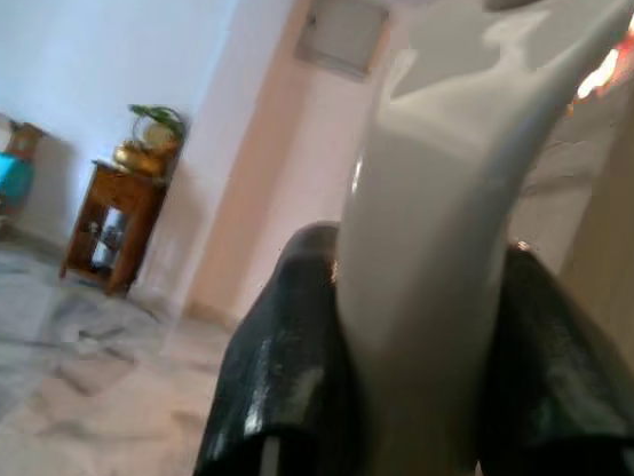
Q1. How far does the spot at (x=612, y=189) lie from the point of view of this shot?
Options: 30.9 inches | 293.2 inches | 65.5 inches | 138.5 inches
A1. 30.9 inches

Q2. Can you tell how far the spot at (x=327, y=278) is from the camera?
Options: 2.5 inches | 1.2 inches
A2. 2.5 inches

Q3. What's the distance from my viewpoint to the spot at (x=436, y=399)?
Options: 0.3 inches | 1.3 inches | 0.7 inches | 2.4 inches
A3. 2.4 inches

